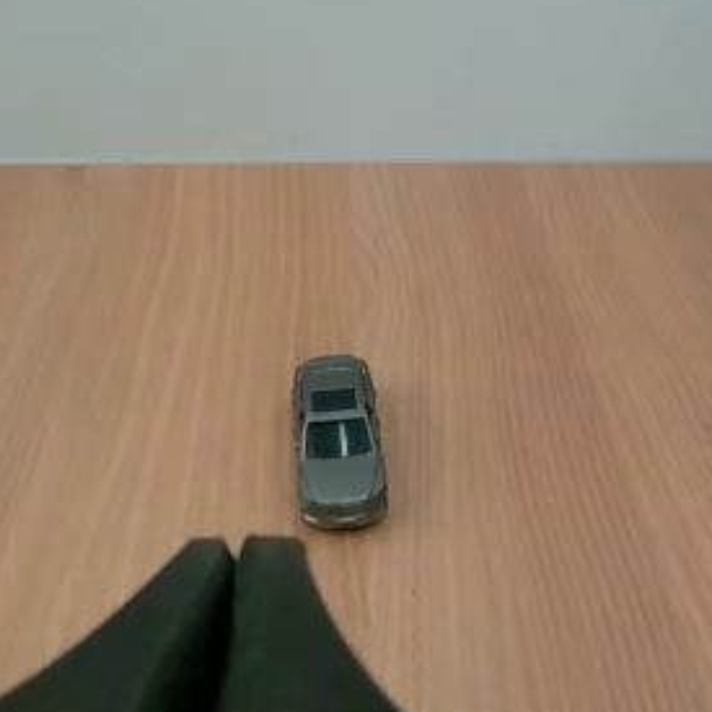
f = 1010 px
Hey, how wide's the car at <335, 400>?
0.024 m
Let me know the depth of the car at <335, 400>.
0.309 m
